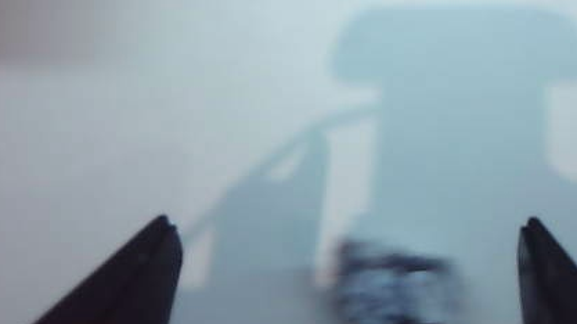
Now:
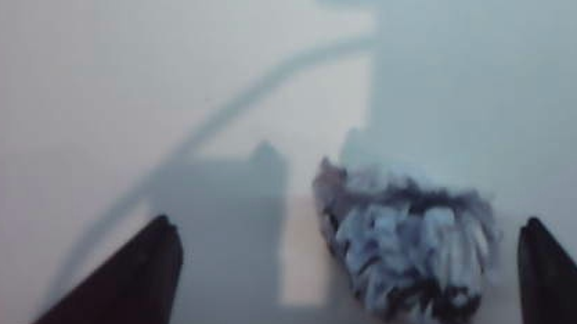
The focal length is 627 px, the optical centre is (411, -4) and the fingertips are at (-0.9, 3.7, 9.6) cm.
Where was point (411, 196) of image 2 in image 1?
[402, 262]
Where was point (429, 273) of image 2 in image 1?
[412, 315]
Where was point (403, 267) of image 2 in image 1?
[393, 313]
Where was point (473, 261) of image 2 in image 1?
[445, 306]
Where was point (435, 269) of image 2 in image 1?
[417, 312]
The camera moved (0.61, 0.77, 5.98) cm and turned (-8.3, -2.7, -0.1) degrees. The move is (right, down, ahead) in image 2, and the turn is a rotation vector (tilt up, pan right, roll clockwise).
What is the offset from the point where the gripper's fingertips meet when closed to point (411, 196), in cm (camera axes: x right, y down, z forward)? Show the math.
Same point in image 1: (402, 262)
Lens distortion: small
Without the rotation = (402, 262) rotated by (8.3, 2.7, 0.1) degrees = (431, 160)
Shift in y = 160 - 196 = -36 px
Pixels from centre = 160 - (-4) = 164 px
Depth = (focal length · move down - pixels from centre · move ahead) / shift = (627 · 0.77 - 164 · 5.98) / (-36) = (482.79 - 980.72) / (-36) = -497.93 / (-36) = 13.8 cm
Right of the camera = (x - centre x) · depth / focal length = (411 - 411) · 13.8 / 627 = 0.0 cm
Down from the camera = (y - centre y) · depth / focal length = (196 - (-4)) · 13.8 / 627 = 4.4 cm
Offset = (right, down, depth) - fingertips = (0.0, 4.4, 13.8) - (-0.9, 3.7, 9.6) = (0.9, 0.7, 4.2) cm
Would closing now pinch that exact spot? no
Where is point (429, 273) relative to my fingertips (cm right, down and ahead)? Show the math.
Same point in image 1: (412, 315)
Lens distortion: small
Without the rotation = (412, 315) rotated by (8.3, 2.7, 0.1) degrees = (440, 208)
Shift in y = 208 - 273 = -65 px
Pixels from centre = 208 - (-4) = 212 px
Depth = (focal length · move down - pixels from centre · move ahead) / shift = (627 · 0.77 - 212 · 5.98) / (-65) = (482.79 - 1267.76) / (-65) = -784.97 / (-65) = 12.1 cm
Right of the camera = (x - centre x) · depth / focal length = (429 - 411) · 12.1 / 627 = 0.3 cm
Down from the camera = (y - centre y) · depth / focal length = (273 - (-4)) · 12.1 / 627 = 5.3 cm
Offset = (right, down, depth) - fingertips = (0.3, 5.3, 12.1) - (-0.9, 3.7, 9.6) = (1.2, 1.6, 2.5) cm
Would closing now pinch that exact spot? no
